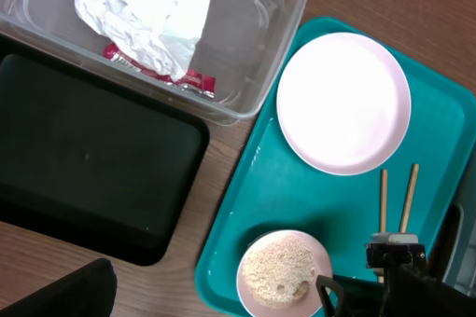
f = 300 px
In the picture, does the teal tray near column 284, row 196 sit to the left or to the right of the jaws of the gripper?
Answer:
right
Looking at this wrist camera image, in which direction, left or right, would the black tray near column 80, row 154 have to be shifted to sit in line with the gripper?
Answer:
right
To bring the black tray near column 80, row 154 to the round pale plate near column 343, row 98, is the motion to the right or to the left in the image?
Answer:
right
Picture the gripper moving 50 cm forward the way it points: would its fingertips end up short of the round pale plate near column 343, row 98?
Answer:
no
